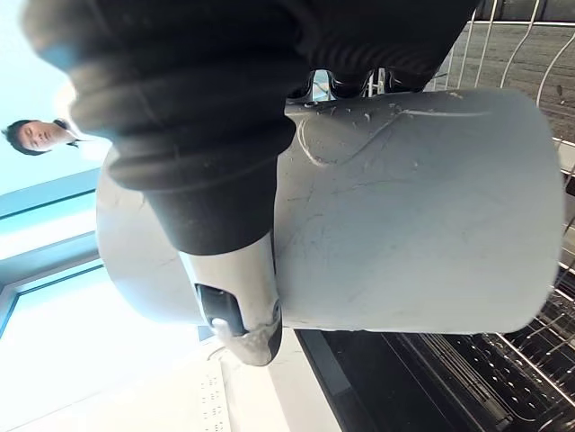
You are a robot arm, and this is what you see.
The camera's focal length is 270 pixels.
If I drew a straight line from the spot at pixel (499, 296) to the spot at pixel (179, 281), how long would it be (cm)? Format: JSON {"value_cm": 10.1}
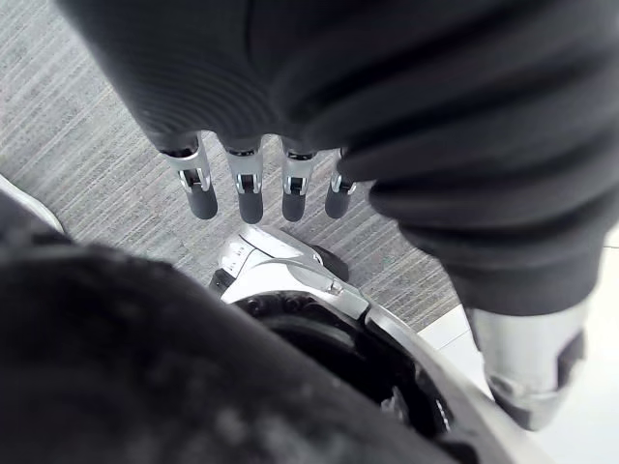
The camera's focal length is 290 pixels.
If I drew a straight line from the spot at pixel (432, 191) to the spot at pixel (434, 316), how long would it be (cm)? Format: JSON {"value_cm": 62.8}
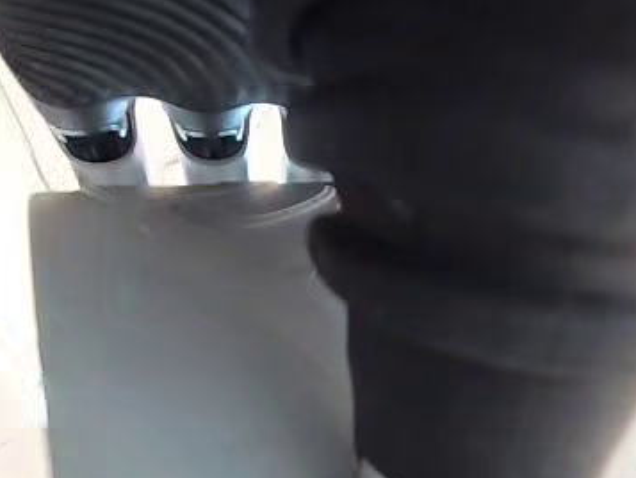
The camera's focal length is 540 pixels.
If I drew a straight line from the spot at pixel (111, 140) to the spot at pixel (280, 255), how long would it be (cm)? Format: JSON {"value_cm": 5.0}
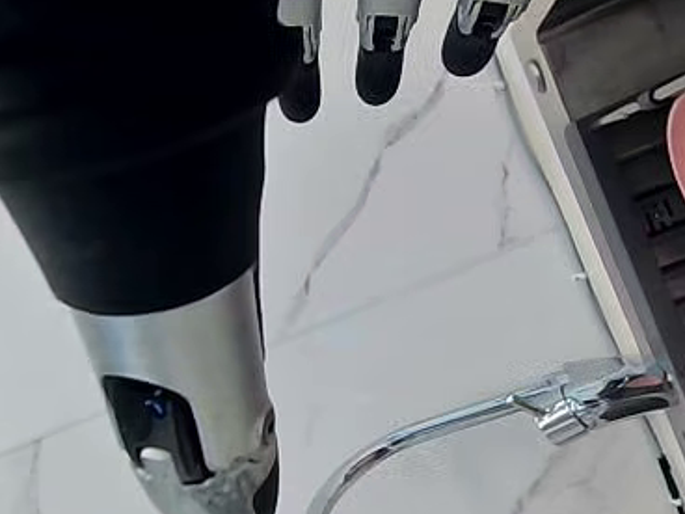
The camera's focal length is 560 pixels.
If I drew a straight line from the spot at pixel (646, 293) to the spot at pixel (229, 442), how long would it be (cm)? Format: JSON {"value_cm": 43.1}
